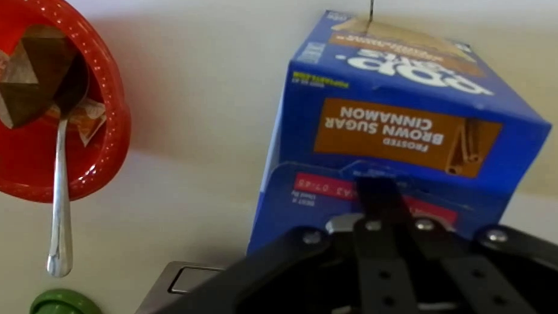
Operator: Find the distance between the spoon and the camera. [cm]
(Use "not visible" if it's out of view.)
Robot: As far as I can tell, the spoon is 30.2 centimetres from the camera.
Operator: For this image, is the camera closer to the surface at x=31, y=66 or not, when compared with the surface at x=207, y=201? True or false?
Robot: True
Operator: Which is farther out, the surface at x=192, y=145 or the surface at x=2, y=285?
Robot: Of the surface at x=192, y=145 and the surface at x=2, y=285, the more distant from the viewpoint is the surface at x=2, y=285.
